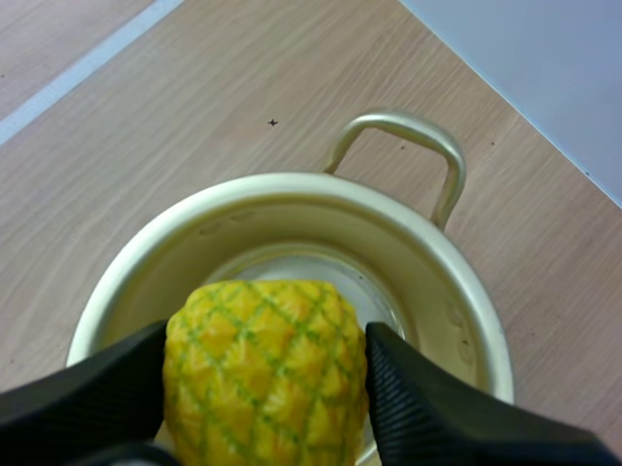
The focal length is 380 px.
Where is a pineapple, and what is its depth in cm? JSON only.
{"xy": [266, 364], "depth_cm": 9.1}
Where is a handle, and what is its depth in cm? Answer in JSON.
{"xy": [402, 125], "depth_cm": 13.4}
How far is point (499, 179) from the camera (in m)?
0.224
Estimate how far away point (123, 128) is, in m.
0.222
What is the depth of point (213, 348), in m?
0.094
